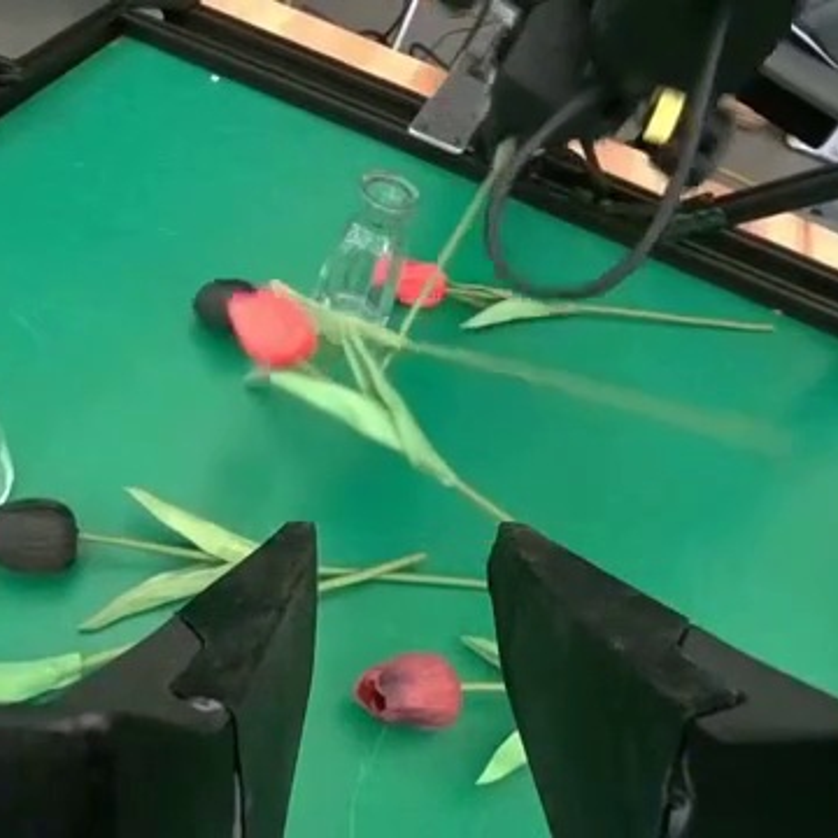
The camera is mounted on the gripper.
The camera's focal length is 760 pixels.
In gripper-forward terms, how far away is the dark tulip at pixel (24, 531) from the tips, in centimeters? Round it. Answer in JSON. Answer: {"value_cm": 20}
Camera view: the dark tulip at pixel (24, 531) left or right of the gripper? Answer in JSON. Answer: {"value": "left"}
